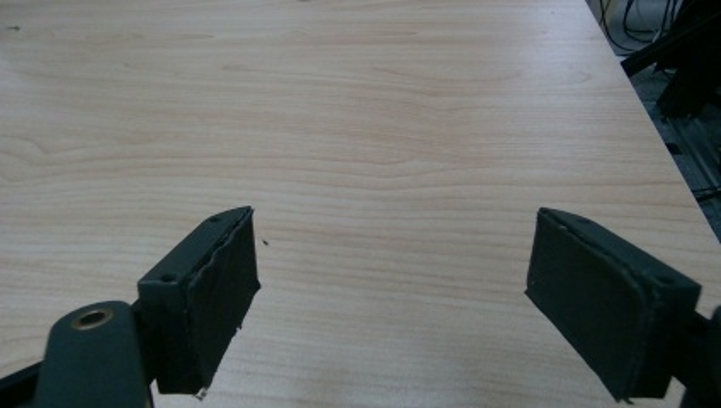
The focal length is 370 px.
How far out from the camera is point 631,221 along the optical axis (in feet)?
0.507

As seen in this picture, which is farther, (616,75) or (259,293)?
(616,75)

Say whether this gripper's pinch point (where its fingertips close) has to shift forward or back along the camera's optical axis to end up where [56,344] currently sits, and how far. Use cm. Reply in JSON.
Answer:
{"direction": "back", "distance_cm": 5.7}

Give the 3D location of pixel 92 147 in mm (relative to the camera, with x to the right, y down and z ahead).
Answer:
(-164, -35, 225)

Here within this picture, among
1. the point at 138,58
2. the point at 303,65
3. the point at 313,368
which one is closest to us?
the point at 313,368

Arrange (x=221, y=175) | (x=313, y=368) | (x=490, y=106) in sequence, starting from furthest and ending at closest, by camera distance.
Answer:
(x=490, y=106)
(x=221, y=175)
(x=313, y=368)

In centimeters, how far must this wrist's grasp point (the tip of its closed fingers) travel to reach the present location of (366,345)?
4.7

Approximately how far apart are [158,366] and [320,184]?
0.414ft

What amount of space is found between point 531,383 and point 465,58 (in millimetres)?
211

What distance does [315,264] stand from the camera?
0.507ft

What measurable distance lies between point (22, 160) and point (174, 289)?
0.238m

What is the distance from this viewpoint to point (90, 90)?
273mm

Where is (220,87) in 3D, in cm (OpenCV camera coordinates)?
(-9.8, -8.2, 26.0)

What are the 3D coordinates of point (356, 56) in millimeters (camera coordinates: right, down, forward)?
(-3, -108, 271)

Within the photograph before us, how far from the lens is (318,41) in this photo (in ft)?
0.963

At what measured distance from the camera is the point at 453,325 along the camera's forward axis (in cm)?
13.2

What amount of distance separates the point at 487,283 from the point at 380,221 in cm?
5.2

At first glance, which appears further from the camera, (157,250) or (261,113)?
(261,113)

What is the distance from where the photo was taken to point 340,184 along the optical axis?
0.184 metres

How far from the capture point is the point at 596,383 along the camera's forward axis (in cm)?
11.6

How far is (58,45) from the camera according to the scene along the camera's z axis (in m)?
0.338

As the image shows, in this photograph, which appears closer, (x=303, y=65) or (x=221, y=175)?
(x=221, y=175)

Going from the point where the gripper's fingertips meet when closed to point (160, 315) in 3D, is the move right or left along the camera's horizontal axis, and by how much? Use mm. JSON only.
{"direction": "left", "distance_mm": 43}

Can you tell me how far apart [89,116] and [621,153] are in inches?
12.67

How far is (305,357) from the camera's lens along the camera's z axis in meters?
0.129

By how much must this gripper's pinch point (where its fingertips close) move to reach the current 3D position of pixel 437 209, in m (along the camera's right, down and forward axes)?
(0.027, -0.004, 0.056)

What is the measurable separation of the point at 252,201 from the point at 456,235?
9.8 cm
